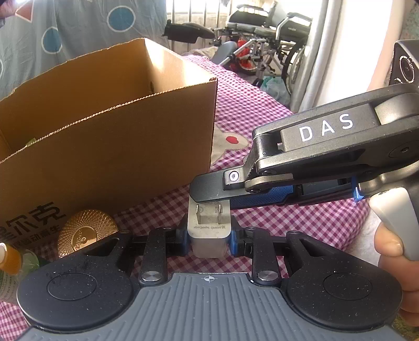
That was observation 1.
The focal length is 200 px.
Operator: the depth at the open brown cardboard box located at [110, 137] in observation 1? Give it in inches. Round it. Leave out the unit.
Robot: 5
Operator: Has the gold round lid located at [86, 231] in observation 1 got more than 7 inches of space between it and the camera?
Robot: nope
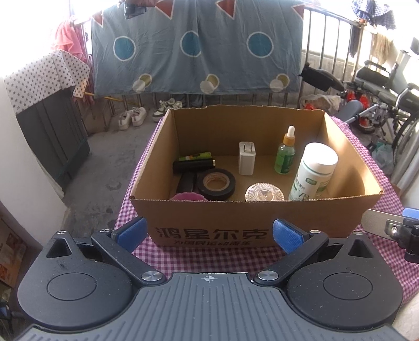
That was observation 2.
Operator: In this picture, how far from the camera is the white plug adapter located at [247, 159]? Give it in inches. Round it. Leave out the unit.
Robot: 13
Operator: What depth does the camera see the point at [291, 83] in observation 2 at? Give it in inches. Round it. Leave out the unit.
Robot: 54
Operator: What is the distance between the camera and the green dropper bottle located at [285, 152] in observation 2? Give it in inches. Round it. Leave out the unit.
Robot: 13
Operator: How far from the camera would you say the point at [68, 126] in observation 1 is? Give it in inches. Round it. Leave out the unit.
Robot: 4
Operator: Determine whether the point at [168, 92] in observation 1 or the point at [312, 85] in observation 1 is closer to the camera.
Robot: point at [168, 92] in observation 1
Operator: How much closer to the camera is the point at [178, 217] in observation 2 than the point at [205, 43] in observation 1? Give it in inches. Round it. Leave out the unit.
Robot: 47
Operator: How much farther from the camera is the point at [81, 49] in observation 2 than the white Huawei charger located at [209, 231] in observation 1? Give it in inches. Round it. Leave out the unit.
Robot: 41
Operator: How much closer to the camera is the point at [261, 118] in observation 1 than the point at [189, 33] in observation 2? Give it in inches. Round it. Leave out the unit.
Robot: 33
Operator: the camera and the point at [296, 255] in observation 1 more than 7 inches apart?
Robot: nope
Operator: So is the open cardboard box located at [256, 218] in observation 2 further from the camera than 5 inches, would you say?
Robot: yep
